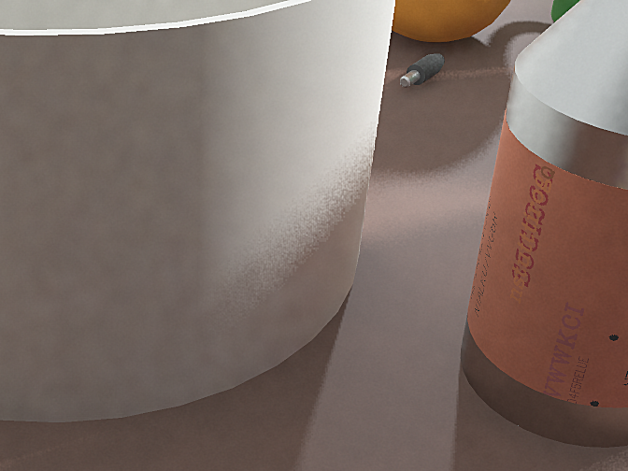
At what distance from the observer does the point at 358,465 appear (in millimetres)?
275

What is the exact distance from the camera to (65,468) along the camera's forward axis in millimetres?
266

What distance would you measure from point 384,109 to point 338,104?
18.8 centimetres

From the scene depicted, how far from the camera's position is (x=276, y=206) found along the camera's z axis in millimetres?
271

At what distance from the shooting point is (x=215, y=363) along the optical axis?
28.7cm

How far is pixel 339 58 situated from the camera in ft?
0.863

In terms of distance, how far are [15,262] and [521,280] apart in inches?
5.14

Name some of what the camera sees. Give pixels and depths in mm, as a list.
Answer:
- plug (422, 70): 476 mm

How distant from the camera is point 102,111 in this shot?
0.229m

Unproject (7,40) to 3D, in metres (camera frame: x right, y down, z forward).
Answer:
(-0.065, -0.042, 0.215)

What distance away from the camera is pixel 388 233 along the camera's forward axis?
372 millimetres

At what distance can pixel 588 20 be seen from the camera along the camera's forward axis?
248 millimetres

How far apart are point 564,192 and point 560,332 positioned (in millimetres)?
41

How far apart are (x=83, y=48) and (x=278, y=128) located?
0.057 metres

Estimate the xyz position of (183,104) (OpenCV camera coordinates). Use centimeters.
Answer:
(-3.0, -3.0, 23.5)
